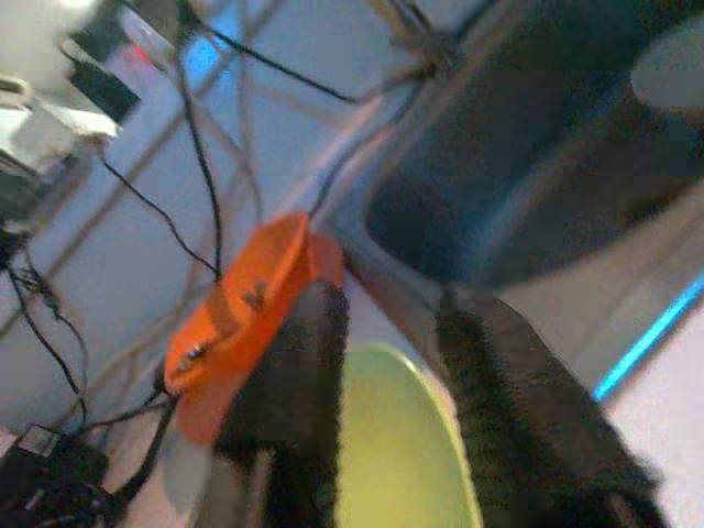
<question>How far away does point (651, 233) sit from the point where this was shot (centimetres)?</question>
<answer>18.6 cm.</answer>
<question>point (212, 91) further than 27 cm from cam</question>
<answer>Yes.</answer>
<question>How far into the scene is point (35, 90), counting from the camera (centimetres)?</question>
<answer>51.6 cm.</answer>
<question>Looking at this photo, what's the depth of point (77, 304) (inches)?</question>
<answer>21.0 in.</answer>
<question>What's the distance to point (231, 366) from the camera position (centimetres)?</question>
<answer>33.5 cm.</answer>
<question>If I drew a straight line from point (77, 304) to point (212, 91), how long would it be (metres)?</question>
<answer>0.302 m.</answer>
